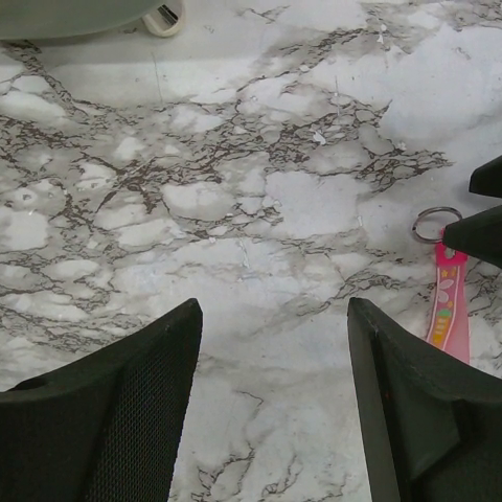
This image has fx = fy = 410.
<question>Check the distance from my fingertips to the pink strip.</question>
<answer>13.8 cm</answer>
